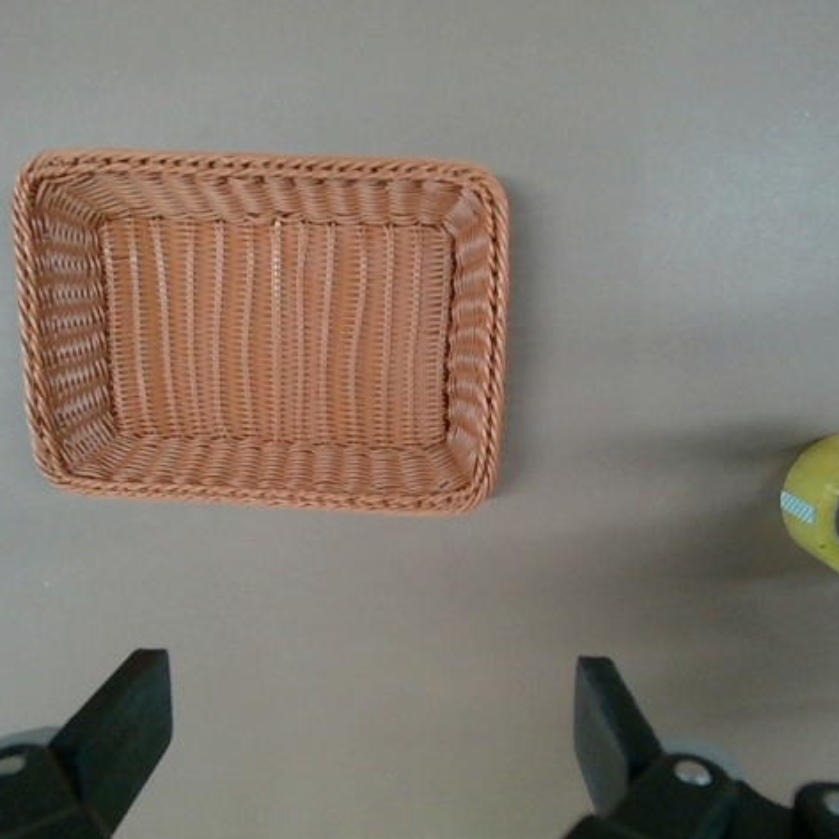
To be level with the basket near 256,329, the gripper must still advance 39 centimeters.
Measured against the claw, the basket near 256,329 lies left.
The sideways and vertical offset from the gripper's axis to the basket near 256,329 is 12 centimeters left and 11 centimeters up.
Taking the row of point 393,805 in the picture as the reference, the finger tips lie above it.
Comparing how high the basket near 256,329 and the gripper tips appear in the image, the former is higher.
